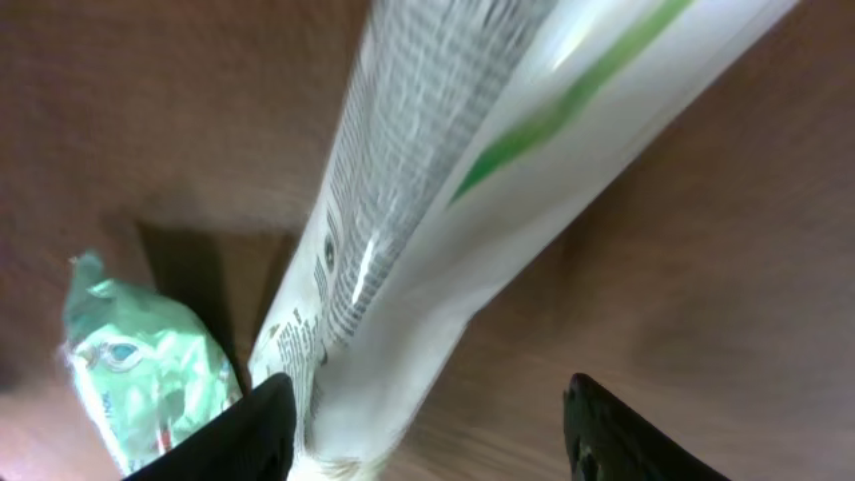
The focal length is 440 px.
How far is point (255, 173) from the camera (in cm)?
13.9
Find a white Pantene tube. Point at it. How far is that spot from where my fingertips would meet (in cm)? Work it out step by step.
Where the fingertips would meet: pixel (422, 398), depth ≈ 9.5 cm
White Pantene tube: pixel (515, 94), depth ≈ 7.6 cm
Ahead = object depth - fingertip depth = 7.6 - 9.5 = -1.9 cm
Right of the fingertips ≈ 1.6 cm
Down from the fingertips ≈ -6.0 cm
Total distance = √(ahead² + right² + down²) = √((-1.9)² + 1.6² + (-6.0)²) = 6.5 cm
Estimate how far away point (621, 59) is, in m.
0.073
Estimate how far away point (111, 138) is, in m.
0.172
